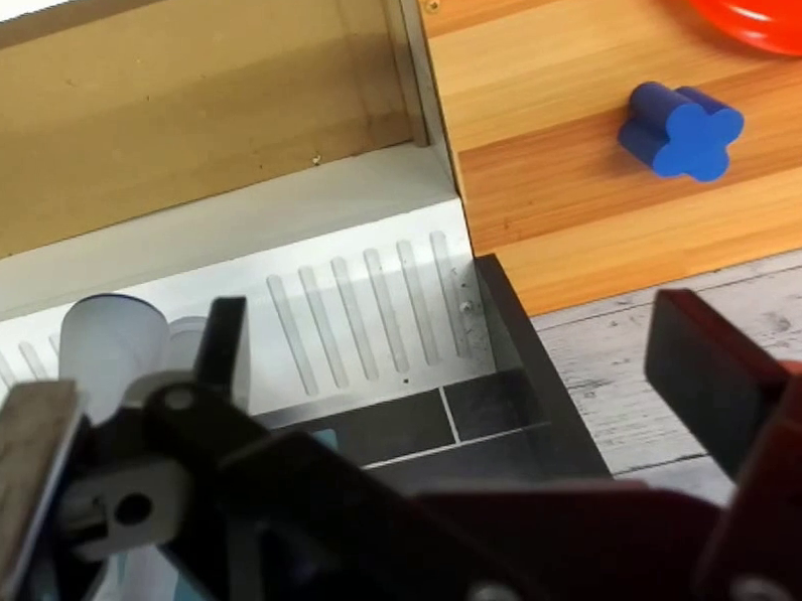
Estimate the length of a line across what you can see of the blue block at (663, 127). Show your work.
True size ~ 4.8 cm
Edges: (628, 113), (728, 154)
Apparent size = sqrt((728 - 628)**2 + (154 - 113)**2) = 108 px
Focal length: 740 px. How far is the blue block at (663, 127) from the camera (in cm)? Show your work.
Distance from the camera = focal length * true size / apparent size = 740 * 4.8 / 108 = 32.9 cm
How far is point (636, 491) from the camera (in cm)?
9.6
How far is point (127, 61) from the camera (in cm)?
43.6
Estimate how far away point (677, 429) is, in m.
0.317
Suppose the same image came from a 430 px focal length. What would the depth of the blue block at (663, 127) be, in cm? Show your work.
Distance from the camera = focal length * true size / apparent size = 430 * 4.8 / 108 = 19.1 cm
